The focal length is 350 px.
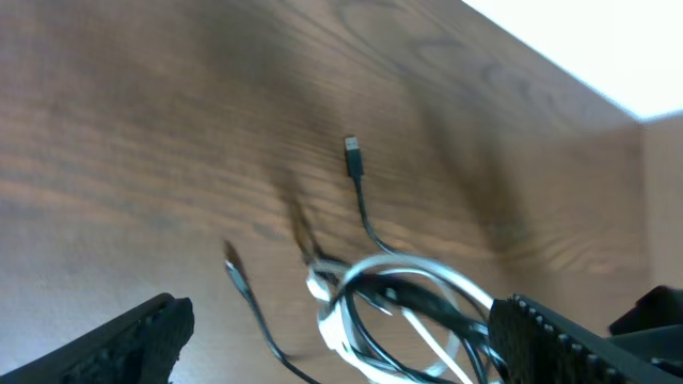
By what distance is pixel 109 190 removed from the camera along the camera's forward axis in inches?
9.52

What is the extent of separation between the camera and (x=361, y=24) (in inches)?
14.79

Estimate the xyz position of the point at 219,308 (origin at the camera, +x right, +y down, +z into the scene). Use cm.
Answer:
(-9.9, 9.2, 27.3)

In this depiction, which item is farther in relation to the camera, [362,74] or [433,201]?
[433,201]

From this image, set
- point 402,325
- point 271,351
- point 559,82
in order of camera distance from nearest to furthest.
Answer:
point 271,351 → point 402,325 → point 559,82

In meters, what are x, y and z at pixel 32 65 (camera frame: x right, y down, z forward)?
(-0.205, -0.084, 0.226)

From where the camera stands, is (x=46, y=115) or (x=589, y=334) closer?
(x=589, y=334)

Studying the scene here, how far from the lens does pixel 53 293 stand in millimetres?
221

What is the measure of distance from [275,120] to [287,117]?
0.48 inches

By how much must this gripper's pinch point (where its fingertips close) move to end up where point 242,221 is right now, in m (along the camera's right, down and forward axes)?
(-0.084, -0.010, 0.194)

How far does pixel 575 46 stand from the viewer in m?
0.555

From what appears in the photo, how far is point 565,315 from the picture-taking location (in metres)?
0.538

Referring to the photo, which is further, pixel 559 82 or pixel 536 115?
pixel 559 82

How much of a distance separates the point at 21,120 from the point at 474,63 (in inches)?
18.92

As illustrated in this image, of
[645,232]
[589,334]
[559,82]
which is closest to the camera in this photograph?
[589,334]

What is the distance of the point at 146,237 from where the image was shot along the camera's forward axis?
25.1cm

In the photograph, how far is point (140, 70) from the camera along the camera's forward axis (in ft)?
0.850

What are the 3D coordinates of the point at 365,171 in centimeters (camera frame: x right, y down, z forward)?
(2.2, -2.2, 36.1)

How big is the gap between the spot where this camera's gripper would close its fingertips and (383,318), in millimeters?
280

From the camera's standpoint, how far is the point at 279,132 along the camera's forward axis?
1.030 feet

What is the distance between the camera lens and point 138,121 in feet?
0.838

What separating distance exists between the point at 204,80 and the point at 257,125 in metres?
0.055

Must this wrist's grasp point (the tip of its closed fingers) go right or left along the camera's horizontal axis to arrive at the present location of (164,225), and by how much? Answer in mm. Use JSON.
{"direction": "left", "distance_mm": 133}

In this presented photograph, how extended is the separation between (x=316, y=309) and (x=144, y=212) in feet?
0.542

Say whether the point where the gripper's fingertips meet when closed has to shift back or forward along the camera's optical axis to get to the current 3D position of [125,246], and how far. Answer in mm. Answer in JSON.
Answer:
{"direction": "forward", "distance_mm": 149}

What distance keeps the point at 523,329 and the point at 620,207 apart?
779mm

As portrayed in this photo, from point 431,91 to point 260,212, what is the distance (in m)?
0.261
